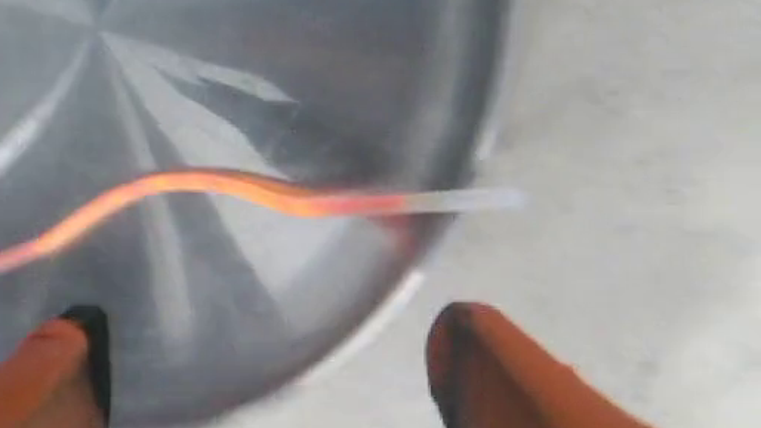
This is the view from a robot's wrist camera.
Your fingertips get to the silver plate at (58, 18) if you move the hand 73 millimeters to the left, 33 millimeters up and 145 millimeters forward.
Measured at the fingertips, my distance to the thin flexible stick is 93 millimeters.
